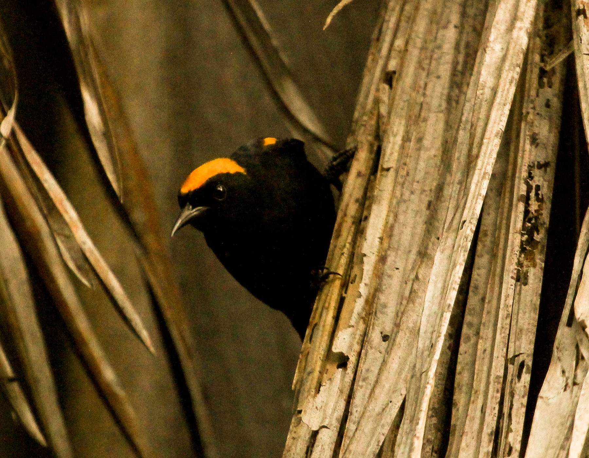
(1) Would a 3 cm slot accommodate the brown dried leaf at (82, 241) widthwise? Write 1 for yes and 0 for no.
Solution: 1
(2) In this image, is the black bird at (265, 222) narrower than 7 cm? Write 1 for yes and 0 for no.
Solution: 1
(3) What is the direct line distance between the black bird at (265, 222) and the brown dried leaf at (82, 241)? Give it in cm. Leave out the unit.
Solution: 8.5
